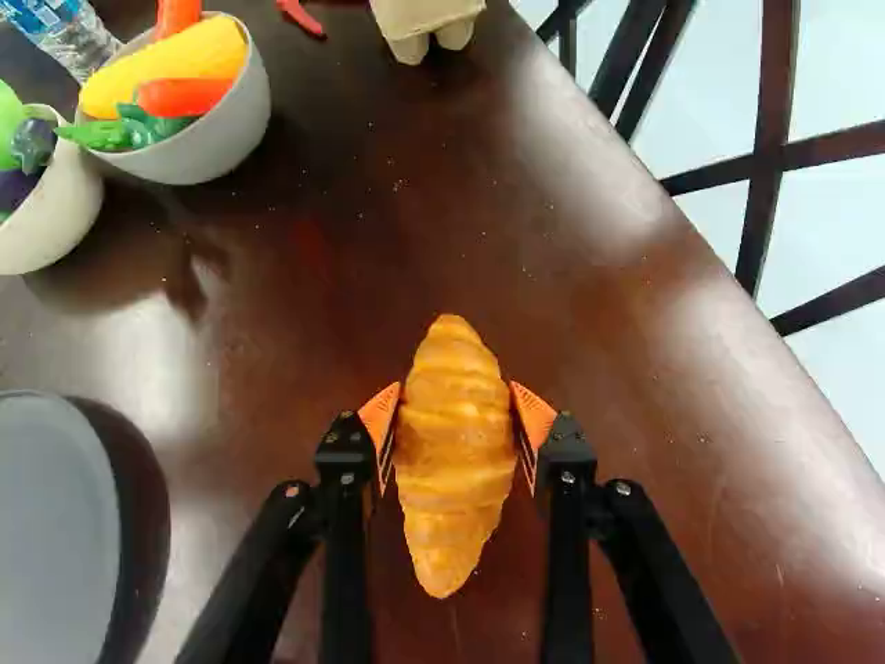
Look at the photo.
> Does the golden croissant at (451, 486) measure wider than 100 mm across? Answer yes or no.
no
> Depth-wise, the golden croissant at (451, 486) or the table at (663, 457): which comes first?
the golden croissant
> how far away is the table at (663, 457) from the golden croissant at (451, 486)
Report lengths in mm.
135 mm
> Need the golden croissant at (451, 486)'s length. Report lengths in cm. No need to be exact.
13 cm
